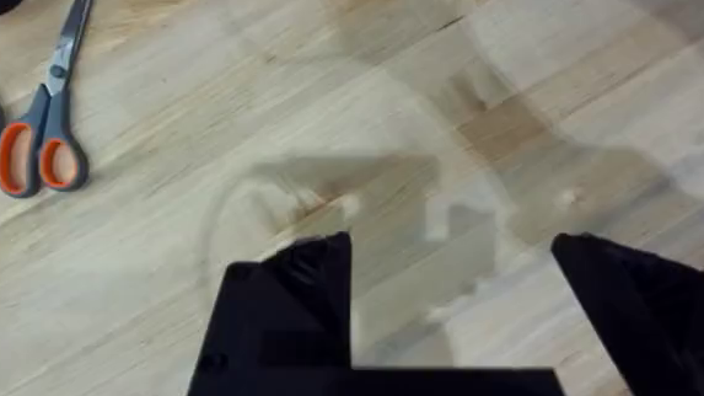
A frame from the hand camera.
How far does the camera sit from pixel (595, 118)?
17.4 inches
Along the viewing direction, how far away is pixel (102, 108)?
16.6 inches
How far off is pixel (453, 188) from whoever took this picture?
17.1 inches
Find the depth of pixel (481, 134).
17.2 inches
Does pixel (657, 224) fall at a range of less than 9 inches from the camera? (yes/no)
no
